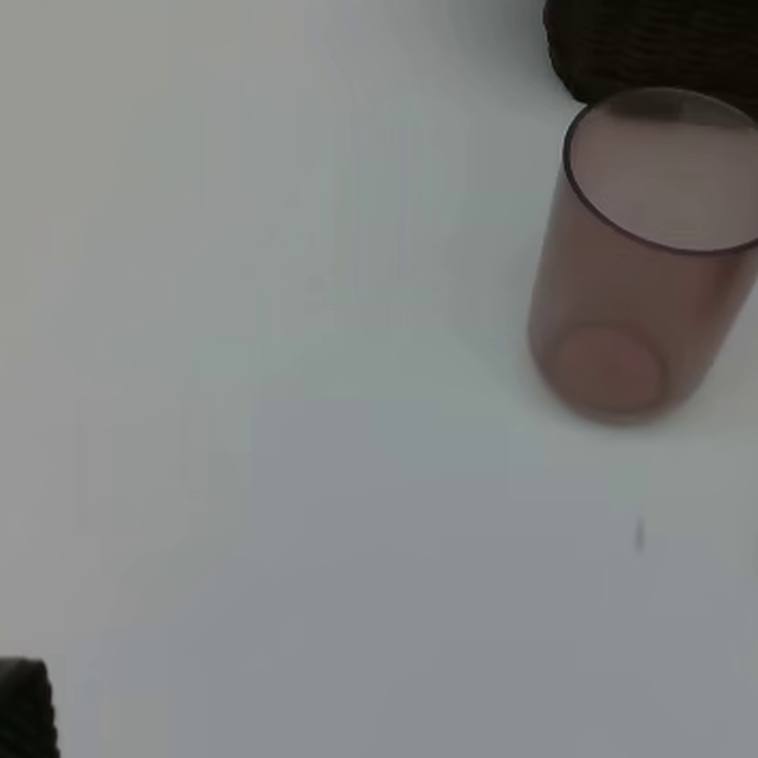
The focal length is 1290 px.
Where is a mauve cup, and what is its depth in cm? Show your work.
Location: (676, 199)
Endpoints: (560, 396), (717, 101)
Size in pixels = √((717 - 560)² + (396 - 101)²) = 334 px
True size ≈ 10.7 cm
Depth = focal length · true size / size in pixels = 1290 · 10.7 / 334 = 41.3 cm
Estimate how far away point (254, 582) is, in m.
0.387
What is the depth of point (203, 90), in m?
0.508
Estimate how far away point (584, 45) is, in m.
0.502
